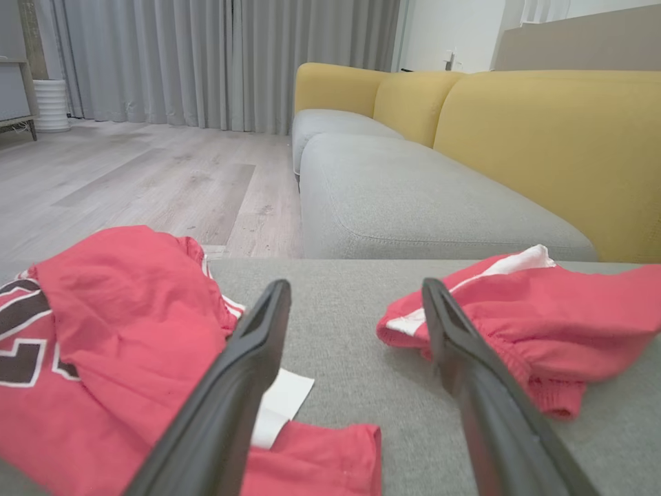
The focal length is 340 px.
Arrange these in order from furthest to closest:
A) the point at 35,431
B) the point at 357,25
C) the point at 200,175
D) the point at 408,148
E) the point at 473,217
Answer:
1. the point at 357,25
2. the point at 200,175
3. the point at 408,148
4. the point at 473,217
5. the point at 35,431

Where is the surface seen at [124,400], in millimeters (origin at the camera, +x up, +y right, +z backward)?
(-77, -103, -170)

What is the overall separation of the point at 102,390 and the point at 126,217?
1.354 metres

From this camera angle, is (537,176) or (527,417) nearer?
(527,417)

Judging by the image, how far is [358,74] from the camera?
8.276 feet

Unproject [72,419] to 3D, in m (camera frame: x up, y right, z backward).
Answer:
(-0.084, -0.127, -0.166)

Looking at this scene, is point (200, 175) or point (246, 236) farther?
point (200, 175)

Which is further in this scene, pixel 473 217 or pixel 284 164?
pixel 284 164

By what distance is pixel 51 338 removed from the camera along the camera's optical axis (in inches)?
7.59

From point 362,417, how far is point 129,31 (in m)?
3.794

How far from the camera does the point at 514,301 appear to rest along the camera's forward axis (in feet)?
0.883

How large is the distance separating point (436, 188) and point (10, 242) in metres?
1.299

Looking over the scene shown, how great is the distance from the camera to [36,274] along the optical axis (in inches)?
8.79

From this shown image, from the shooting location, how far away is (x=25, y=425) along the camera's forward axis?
157 millimetres

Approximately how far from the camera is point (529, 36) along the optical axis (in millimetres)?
1384

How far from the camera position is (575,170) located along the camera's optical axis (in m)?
0.755

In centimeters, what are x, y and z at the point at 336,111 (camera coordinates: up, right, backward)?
(96.9, 4.5, -243.5)

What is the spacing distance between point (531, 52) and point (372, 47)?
217.6cm

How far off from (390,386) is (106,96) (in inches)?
150.77

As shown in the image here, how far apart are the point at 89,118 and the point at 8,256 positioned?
2.745m

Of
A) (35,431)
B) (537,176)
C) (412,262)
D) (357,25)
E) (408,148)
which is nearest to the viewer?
(35,431)

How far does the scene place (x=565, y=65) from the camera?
118.3 cm

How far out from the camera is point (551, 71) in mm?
944
